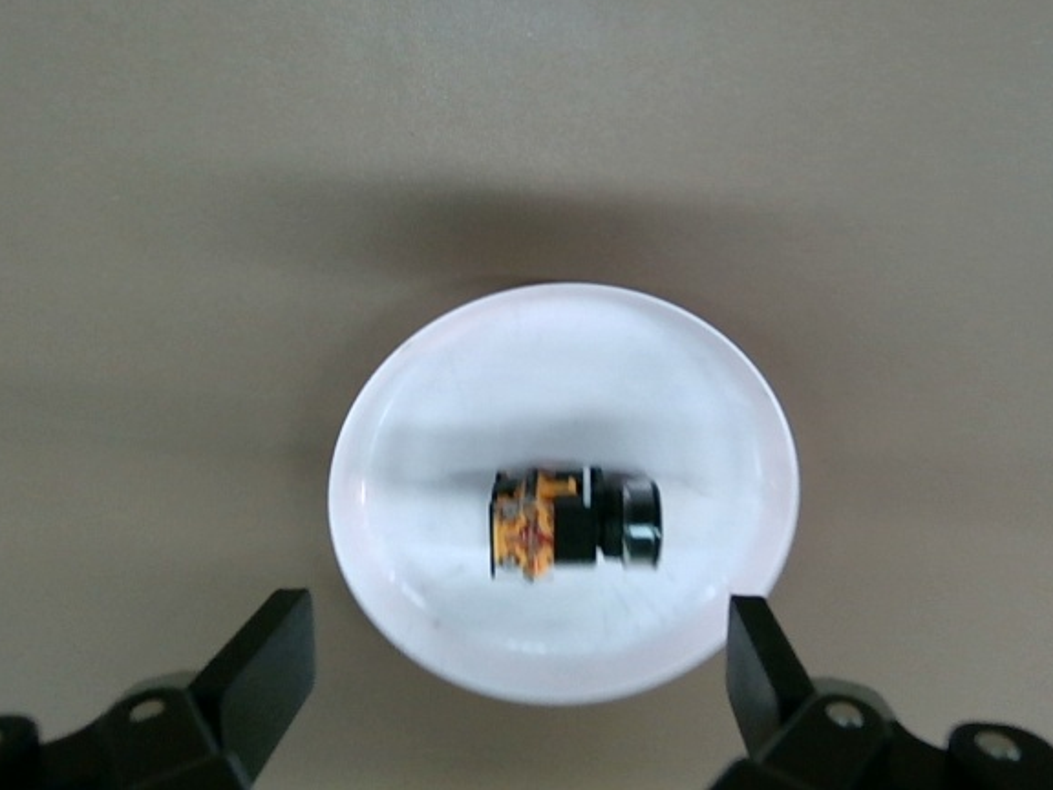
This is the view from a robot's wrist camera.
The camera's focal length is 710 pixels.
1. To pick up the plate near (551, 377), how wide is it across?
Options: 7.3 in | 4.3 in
7.3 in
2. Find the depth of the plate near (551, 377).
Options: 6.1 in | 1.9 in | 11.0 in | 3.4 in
11.0 in
